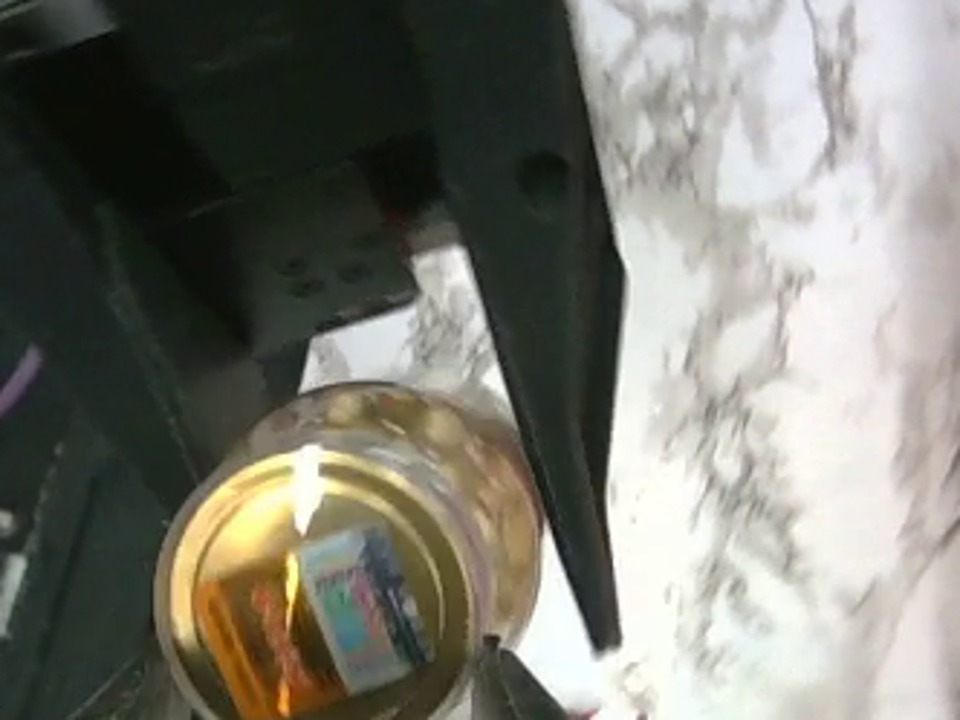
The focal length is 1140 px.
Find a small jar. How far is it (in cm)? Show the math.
Pixel: (342, 568)
Endpoints: (237, 452), (469, 673)
Span in the image = √((469 - 237)² + (673 - 452)²) = 320 px
Physical span ≈ 3.8 cm
Distance = focal length · physical span / span in the image = 1140 · 3.8 / 320 = 13.5 cm
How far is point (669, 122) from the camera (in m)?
0.555
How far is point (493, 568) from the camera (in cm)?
15.6
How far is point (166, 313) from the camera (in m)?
0.186
